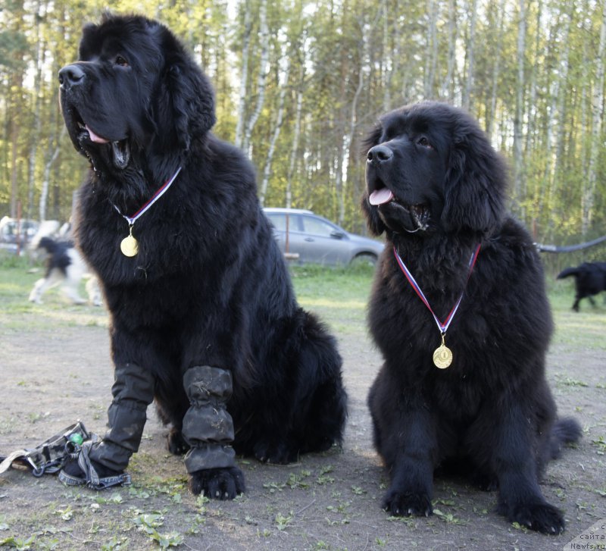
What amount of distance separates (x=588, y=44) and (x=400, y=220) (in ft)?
64.3

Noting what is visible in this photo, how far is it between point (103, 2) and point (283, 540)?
19.2 meters

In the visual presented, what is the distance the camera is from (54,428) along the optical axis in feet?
12.0

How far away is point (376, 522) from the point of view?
2543 millimetres

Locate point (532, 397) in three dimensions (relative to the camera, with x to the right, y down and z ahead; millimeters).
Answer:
(994, 529, 2729)

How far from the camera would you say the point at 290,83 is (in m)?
24.6

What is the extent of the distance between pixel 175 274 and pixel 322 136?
78.2 feet

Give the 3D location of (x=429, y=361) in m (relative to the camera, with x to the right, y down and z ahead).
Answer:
(0.55, 0.38, 2.76)

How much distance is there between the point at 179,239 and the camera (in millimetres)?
2695

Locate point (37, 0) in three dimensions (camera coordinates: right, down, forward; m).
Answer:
(-11.30, -11.70, 26.78)

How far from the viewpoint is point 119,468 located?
110 inches

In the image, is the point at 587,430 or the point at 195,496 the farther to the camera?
the point at 587,430

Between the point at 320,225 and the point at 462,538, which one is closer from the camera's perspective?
the point at 462,538

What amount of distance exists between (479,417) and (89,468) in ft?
5.59

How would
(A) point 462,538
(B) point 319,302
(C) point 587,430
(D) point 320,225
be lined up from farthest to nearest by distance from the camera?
(D) point 320,225 → (B) point 319,302 → (C) point 587,430 → (A) point 462,538

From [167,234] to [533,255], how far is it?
1628 mm

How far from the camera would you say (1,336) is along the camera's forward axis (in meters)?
6.87

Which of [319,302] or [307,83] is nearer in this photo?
[319,302]

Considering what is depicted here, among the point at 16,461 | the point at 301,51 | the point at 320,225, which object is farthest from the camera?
the point at 301,51

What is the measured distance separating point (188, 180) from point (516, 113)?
2147 cm

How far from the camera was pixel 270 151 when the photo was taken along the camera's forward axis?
21828 mm

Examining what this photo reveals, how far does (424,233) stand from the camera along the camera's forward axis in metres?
2.76

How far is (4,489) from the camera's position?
8.64 feet
